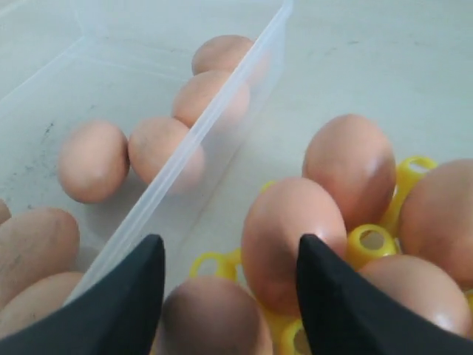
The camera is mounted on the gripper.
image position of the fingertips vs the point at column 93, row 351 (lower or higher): Higher.
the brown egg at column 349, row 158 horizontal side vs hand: Right.
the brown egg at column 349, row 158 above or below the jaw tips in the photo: Above.
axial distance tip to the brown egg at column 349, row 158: 0.055 m.
